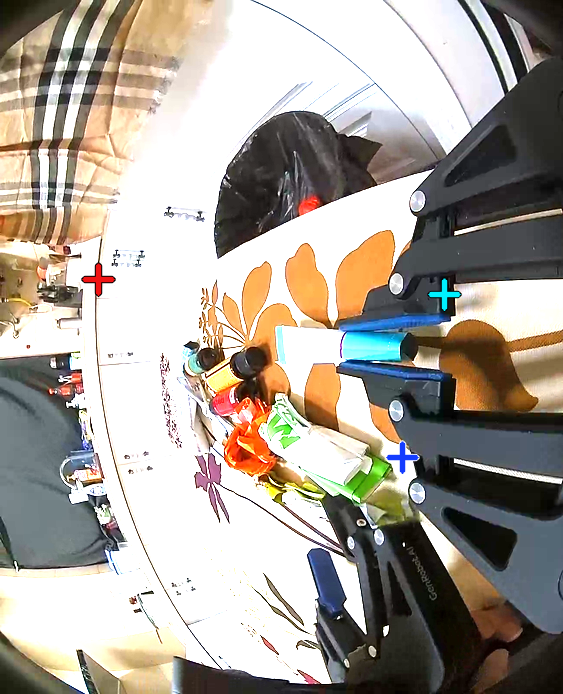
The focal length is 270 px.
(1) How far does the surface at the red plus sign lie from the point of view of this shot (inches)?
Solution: ~36 inches
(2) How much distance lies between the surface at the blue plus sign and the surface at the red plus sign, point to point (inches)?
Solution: ~47 inches
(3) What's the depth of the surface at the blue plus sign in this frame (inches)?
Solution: ~5 inches
